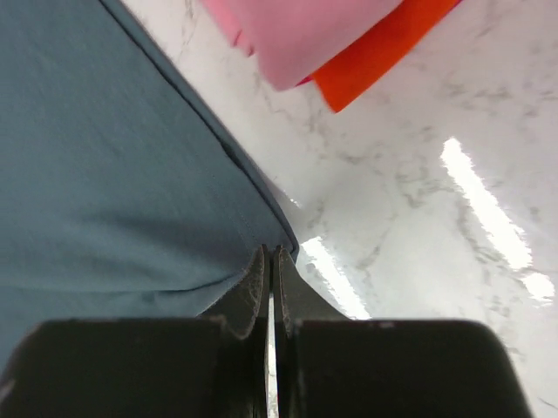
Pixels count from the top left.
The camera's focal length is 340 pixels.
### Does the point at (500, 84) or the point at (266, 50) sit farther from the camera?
the point at (500, 84)

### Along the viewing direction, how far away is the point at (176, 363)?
3.1 cm

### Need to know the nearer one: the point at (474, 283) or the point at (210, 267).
the point at (474, 283)

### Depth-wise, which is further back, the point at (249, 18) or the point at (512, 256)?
the point at (512, 256)

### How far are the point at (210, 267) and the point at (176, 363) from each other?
17.0 cm

